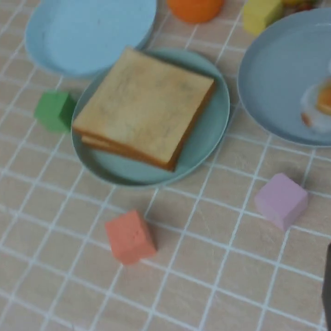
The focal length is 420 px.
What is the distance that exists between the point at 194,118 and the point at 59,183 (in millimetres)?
175

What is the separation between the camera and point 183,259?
0.407 meters

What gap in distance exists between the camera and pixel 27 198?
0.494 m

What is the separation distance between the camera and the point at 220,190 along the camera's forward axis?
1.414ft

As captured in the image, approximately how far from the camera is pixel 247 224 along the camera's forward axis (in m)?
0.406

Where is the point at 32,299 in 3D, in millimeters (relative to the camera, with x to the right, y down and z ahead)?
(-135, 136, 432)

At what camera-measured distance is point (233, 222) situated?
16.16 inches

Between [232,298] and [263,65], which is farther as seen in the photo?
[263,65]

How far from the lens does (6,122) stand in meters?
0.559

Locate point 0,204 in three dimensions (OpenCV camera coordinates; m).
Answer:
(-0.191, 0.045, 0.501)

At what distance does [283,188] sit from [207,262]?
10.2 centimetres

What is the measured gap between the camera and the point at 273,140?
0.442 m

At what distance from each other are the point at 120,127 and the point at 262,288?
215mm

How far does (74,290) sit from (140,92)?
0.717 ft

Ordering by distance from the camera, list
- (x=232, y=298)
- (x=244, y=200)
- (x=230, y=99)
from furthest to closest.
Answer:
1. (x=230, y=99)
2. (x=244, y=200)
3. (x=232, y=298)

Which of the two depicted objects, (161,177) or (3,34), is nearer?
(161,177)

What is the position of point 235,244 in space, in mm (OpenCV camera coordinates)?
(68, 77, 399)

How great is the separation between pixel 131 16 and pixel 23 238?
12.86 inches

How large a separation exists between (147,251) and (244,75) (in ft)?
0.749

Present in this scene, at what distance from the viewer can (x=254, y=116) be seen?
446 millimetres

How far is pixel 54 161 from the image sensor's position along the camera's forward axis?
50.9 cm

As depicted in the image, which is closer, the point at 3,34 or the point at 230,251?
the point at 230,251

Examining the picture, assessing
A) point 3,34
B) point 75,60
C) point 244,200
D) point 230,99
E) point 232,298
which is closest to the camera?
point 232,298
